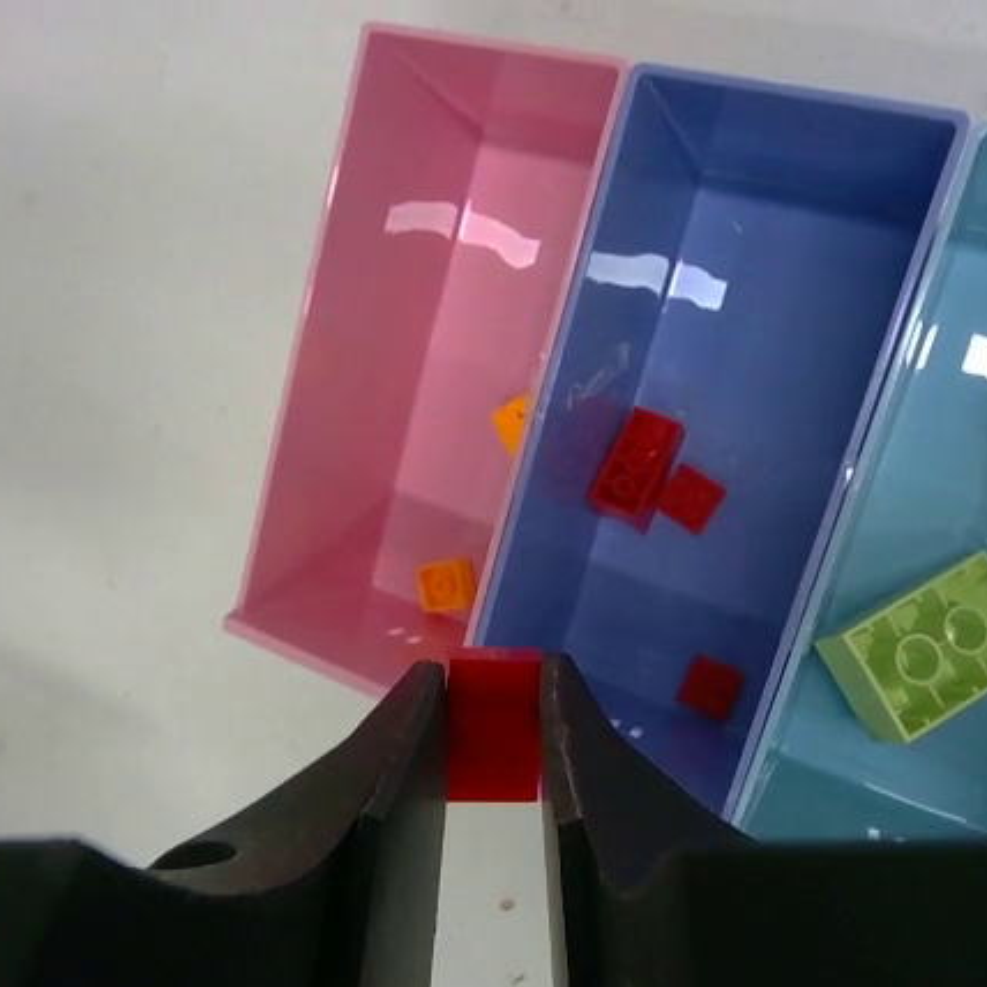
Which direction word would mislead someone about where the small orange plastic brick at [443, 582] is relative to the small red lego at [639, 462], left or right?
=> right
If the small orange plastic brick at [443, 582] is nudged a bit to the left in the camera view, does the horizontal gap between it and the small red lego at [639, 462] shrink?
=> no
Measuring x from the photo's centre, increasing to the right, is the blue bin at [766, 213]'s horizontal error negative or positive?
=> positive
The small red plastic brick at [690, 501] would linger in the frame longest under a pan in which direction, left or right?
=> right
